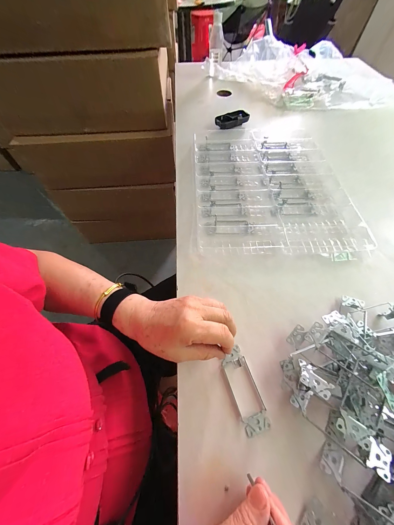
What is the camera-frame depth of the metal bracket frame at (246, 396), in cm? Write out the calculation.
Edge pixels: (229, 354), (261, 433)
True size across the view ≈ 11.8 cm
Size in pixels = √((261 - 229)² + (433 - 354)²) = 85 px
Focal length ≈ 200 px
Distance from the camera = focal length · true size / size in pixels = 200 · 11.8 / 85 = 27.8 cm
